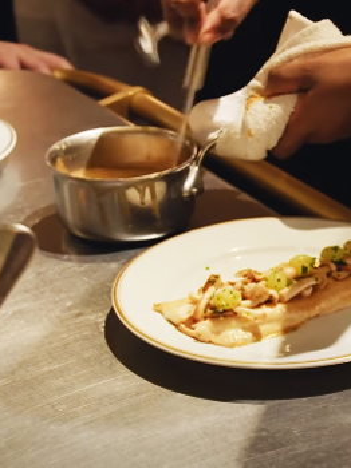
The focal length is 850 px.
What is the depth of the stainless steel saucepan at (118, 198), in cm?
112.7
